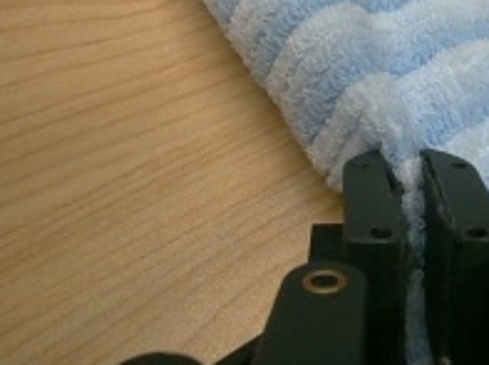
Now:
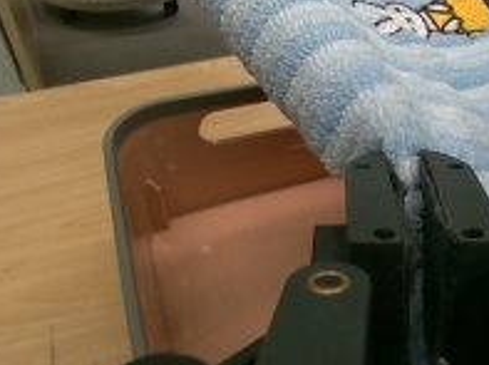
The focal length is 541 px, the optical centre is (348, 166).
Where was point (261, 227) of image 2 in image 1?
out of view
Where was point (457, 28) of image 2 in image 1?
moved
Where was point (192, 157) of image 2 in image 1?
out of view
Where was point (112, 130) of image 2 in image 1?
out of view
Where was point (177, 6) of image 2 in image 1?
out of view
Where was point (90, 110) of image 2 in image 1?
out of view
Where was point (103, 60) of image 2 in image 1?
out of view
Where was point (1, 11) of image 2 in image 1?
out of view
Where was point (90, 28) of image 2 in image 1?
out of view
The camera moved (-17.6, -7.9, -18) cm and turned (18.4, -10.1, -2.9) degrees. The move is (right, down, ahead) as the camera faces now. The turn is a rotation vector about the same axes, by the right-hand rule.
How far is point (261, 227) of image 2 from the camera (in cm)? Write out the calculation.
In image 1: out of view, so can't triangulate
Estimated depth ≈ 36.4 cm
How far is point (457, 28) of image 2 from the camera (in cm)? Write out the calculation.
In image 1: it moved, so can't triangulate
Estimated depth ≈ 18.8 cm
